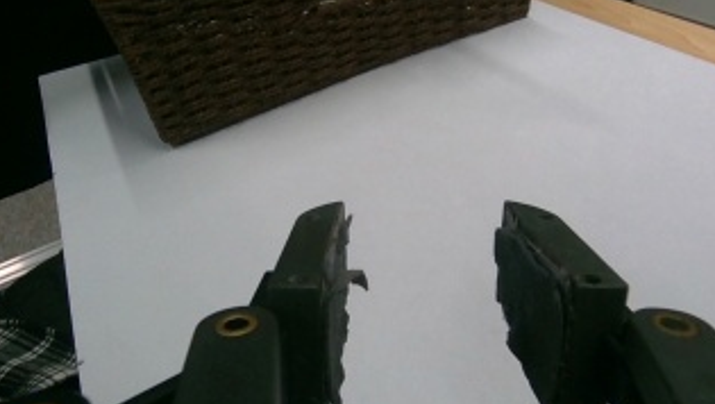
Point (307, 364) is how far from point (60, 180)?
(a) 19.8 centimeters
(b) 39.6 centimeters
(b)
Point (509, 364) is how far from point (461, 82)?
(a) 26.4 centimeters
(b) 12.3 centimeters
(a)
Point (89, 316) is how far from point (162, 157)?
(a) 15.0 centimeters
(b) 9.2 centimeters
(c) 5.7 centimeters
(a)
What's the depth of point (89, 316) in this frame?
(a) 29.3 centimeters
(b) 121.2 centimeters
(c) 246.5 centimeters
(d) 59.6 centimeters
(a)
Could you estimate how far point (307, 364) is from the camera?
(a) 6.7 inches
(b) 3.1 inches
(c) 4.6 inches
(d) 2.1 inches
(b)
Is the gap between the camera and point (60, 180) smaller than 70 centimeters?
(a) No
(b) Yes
(b)
